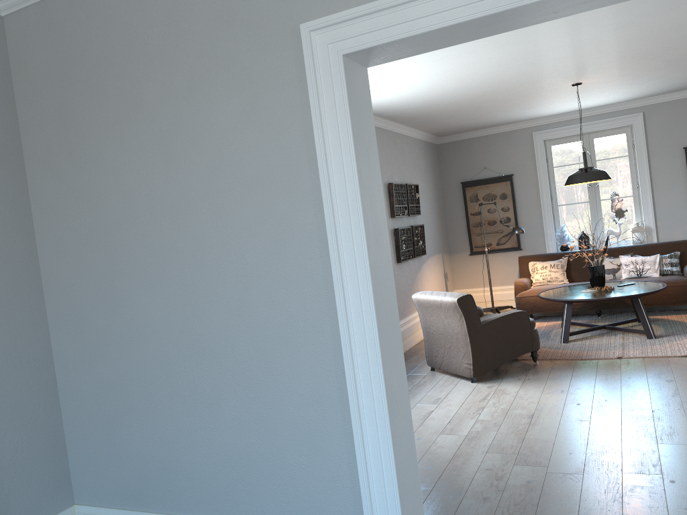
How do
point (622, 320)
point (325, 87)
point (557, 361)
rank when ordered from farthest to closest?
point (622, 320) > point (557, 361) > point (325, 87)

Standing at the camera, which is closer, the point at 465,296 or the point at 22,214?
the point at 22,214

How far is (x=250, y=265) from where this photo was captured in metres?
2.29

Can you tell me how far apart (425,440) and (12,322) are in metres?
2.64

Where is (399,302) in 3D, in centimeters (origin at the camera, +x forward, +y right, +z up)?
(704, 66, -58)

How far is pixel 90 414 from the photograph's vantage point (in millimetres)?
2723

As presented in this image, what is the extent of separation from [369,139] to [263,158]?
0.40 m

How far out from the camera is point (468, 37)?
2024 millimetres

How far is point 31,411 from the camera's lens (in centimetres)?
267

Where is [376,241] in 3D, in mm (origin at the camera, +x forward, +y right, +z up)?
(2148, 120, 43)

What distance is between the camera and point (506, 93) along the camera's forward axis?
6457 millimetres

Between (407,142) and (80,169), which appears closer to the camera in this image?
(80,169)

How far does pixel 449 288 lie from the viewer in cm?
908

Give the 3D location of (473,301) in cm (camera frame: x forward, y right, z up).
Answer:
(524, 114, -42)

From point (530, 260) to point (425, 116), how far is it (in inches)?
102

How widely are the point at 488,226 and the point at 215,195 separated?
7199 millimetres

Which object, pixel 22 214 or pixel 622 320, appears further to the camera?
pixel 622 320

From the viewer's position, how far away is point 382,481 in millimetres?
2107

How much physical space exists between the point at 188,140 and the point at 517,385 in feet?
12.2

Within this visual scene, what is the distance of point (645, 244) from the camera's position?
302 inches

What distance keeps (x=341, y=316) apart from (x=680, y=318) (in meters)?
6.07

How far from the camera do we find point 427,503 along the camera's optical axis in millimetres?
3120

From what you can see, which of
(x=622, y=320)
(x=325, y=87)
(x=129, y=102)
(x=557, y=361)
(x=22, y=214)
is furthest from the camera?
(x=622, y=320)
